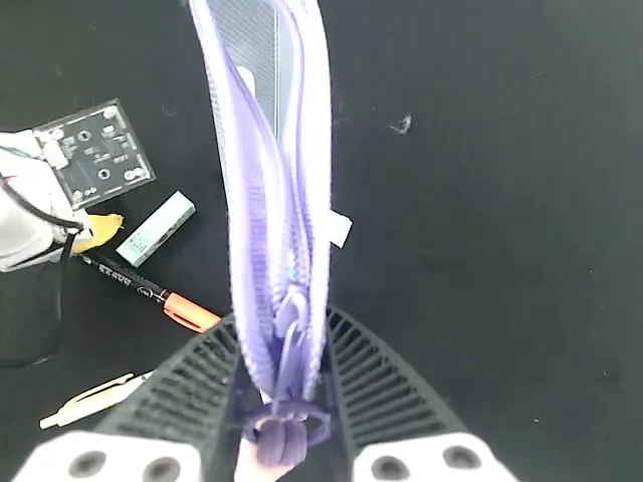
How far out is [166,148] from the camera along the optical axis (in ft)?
1.132

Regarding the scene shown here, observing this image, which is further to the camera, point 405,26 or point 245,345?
point 405,26

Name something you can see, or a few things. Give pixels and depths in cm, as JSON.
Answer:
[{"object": "pouch", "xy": [272, 152], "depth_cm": 10.6}]

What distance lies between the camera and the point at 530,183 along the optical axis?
0.380 metres

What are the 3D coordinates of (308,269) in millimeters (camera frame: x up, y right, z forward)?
(-8, -2, 111)

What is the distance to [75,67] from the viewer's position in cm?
35.1

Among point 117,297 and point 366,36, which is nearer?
point 117,297

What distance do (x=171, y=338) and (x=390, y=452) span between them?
0.857ft

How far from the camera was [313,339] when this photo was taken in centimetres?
10.9

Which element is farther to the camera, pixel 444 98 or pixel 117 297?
pixel 444 98

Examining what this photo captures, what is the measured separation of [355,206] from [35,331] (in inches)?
9.35

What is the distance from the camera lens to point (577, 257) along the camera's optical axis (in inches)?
14.53

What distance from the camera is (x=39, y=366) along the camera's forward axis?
11.65 inches

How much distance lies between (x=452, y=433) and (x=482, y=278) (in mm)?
289

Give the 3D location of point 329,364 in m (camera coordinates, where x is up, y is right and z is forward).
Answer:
(-0.029, 0.003, 0.105)

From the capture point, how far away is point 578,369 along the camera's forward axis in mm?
346

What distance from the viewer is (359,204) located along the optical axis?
354 millimetres

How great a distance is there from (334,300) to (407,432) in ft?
0.812
